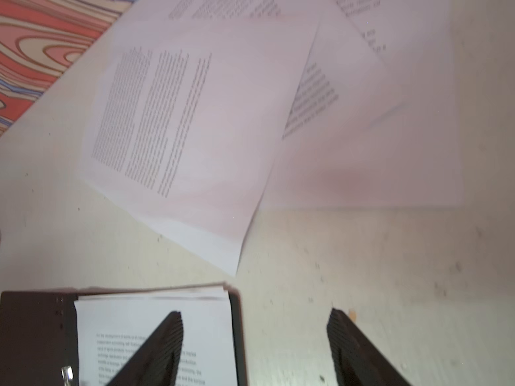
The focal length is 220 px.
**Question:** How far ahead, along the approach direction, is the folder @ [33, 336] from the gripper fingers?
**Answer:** 0.146m

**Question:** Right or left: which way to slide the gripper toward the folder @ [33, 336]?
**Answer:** left

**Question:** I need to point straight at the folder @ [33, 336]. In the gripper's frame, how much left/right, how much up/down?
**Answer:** left by 0.318m, then down by 0.228m

